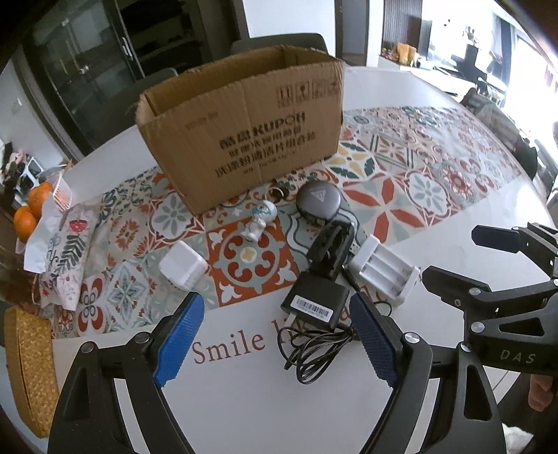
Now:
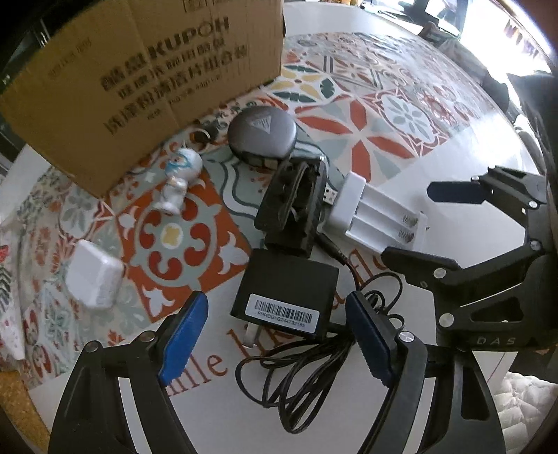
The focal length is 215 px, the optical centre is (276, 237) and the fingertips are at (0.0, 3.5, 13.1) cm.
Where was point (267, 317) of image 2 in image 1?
[302, 309]
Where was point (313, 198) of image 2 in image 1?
[341, 248]
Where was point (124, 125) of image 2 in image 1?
[227, 173]
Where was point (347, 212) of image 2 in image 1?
[362, 260]
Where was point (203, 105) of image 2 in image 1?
[280, 169]
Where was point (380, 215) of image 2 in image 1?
[386, 265]
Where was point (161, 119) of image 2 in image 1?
[251, 174]
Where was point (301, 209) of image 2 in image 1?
[333, 252]
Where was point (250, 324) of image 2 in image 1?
[290, 315]
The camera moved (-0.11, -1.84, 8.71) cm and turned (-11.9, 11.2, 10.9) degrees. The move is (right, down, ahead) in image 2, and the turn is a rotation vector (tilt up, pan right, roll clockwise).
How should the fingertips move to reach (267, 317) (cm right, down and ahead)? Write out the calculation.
Same point in image 1: (302, 309)
Lens distortion: small
With the camera's turn undone = (302, 309) rotated by (11.9, -11.2, -10.9) degrees = (268, 260)
Parallax in y = 260 − 317 = -57 px
Pixels from centre = 260 − 237 = 23 px
Depth = (focal length × move down − pixels from centre × move ahead) / parallax = (215 × (-1.84) − 23 × 8.71) / (-57) = (-395.6 − 200.33) / (-57) = -595.93 / (-57) = 10.5 cm
Right of the camera ≈ -0.5 cm
Down from the camera ≈ 4.1 cm
From the fingertips = (right, down, depth) − fingertips = (-0.5, 4.1, 10.5) − (0.0, 3.5, 13.1) = (-0.5, 0.6, -2.6) cm
Between the fingers? maybe
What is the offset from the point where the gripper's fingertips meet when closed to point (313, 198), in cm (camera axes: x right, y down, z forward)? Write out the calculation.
Same point in image 1: (341, 248)
Lens distortion: too large to triangulate
Estimated depth ≈ 12.6 cm
Right of the camera = (x − centre x) × depth / focal length = (313 − 276) × 12.6 / 215 = 2.2 cm
Down from the camera = (y − centre y) × depth / focal length = (198 − 237) × 12.6 / 215 = -2.3 cm
From the fingertips = (right, down, depth) − fingertips = (2.2, -2.3, 12.6) − (0.0, 3.5, 13.1) = (2.2, -5.8, -0.5) cm
Between the fingers? no
